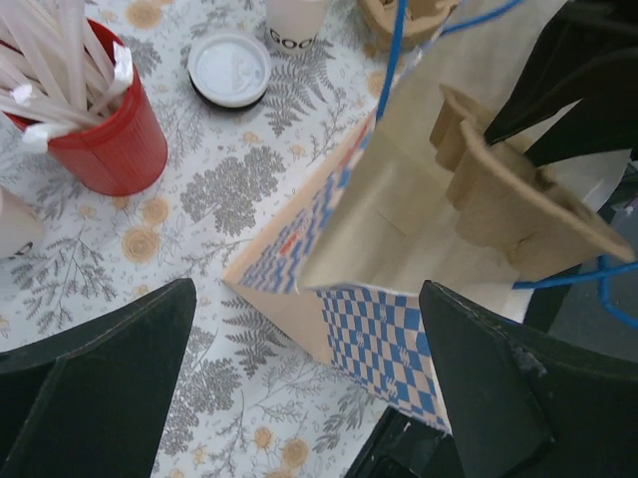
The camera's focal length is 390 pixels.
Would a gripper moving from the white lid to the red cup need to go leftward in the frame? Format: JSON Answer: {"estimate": "yes"}
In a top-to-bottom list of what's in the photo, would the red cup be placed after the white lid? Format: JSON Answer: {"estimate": "yes"}
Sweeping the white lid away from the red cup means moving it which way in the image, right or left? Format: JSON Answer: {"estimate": "right"}
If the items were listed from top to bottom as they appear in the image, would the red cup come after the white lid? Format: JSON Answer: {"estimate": "yes"}
